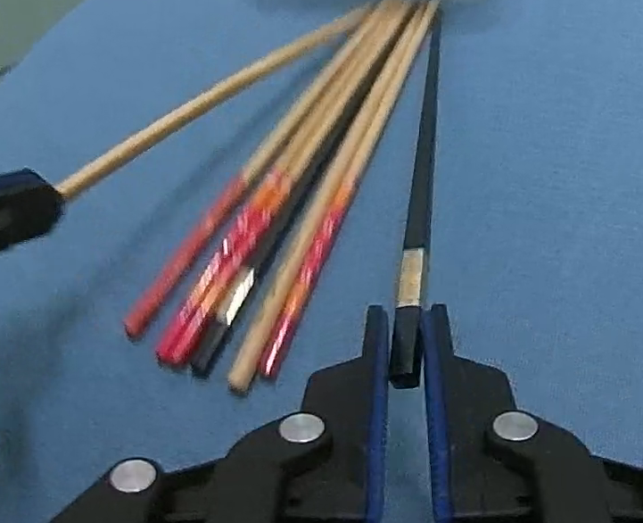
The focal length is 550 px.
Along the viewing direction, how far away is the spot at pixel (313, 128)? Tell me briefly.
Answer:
Roughly 23.5 centimetres.
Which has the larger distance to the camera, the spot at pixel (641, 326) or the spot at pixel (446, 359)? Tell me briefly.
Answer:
The spot at pixel (641, 326), it's more distant.
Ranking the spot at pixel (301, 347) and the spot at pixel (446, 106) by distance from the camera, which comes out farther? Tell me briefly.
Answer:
It's the spot at pixel (446, 106).
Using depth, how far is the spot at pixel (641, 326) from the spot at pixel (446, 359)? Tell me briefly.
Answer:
9.9 centimetres or so.
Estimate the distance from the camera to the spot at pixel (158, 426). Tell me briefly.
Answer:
Close to 16.9 centimetres.
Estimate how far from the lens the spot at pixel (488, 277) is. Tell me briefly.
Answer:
Somewhere near 18.3 centimetres.
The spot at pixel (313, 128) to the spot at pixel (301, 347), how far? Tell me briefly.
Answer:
About 10.2 centimetres.
